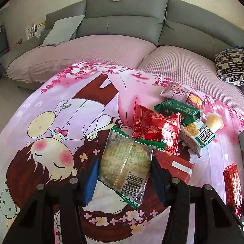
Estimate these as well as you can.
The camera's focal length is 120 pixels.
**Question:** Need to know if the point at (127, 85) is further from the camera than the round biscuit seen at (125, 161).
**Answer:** yes

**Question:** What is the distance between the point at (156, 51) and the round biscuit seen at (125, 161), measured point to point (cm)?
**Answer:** 63.0 centimetres

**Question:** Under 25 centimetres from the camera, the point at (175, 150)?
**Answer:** yes

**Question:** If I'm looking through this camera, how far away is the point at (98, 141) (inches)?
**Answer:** 7.0 inches

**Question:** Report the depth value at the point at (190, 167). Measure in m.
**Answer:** 0.131 metres

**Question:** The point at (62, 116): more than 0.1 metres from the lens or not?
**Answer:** yes

